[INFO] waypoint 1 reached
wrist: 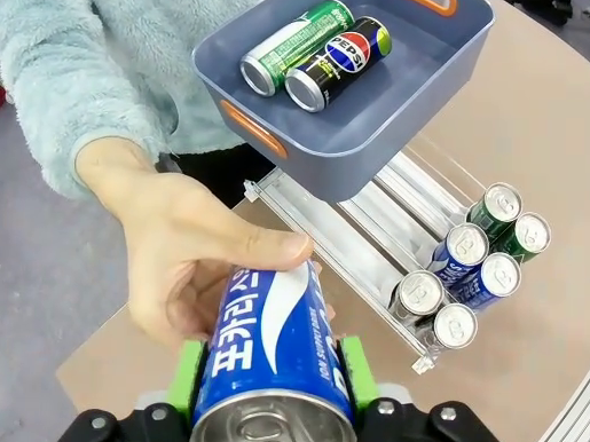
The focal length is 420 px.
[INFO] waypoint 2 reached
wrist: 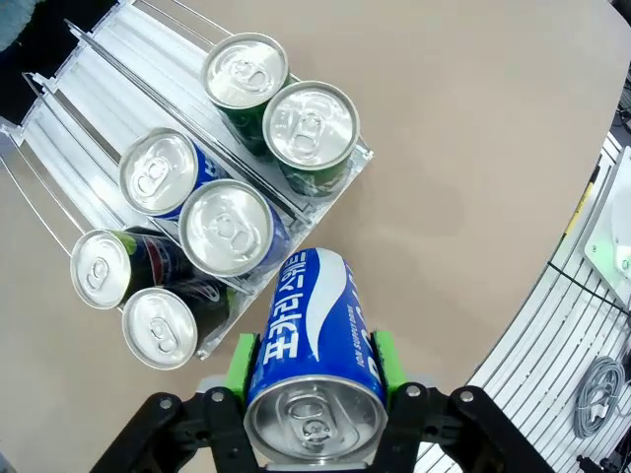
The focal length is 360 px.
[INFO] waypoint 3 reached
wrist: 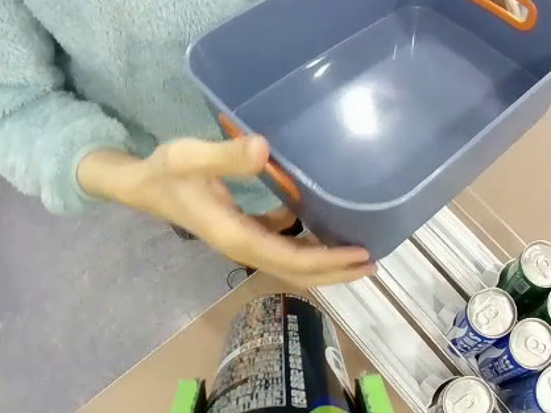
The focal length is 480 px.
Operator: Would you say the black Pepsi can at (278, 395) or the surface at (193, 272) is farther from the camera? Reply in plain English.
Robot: The surface at (193, 272) is deeper.
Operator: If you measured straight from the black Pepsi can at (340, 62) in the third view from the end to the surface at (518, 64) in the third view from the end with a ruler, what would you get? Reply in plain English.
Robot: Straight line: 0.555 m.
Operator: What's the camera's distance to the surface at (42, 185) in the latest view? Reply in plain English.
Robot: Looks like 0.374 m.
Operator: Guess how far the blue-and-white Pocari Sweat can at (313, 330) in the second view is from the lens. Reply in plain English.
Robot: About 0.123 m from the camera.
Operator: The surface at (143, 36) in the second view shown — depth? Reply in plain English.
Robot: Close to 0.328 m.
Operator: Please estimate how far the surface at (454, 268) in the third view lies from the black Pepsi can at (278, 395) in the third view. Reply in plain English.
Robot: Estimated: 0.530 m.
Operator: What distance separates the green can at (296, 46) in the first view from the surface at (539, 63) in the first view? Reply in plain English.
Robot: The distance is about 0.621 m.
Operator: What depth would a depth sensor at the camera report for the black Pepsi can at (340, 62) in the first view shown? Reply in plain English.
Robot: It's roughly 0.378 m from the lens.
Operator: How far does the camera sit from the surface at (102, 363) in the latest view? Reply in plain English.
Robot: It's about 1.521 m away.
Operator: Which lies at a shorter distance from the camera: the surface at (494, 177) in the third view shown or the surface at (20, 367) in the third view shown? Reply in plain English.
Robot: The surface at (494, 177) in the third view shown, by the look of it.
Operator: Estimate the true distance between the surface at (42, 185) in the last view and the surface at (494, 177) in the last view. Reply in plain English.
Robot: roughly 0.581 m
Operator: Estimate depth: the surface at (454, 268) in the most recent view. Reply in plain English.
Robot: Close to 0.588 m.
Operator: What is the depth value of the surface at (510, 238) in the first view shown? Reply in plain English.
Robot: That's 0.462 m.
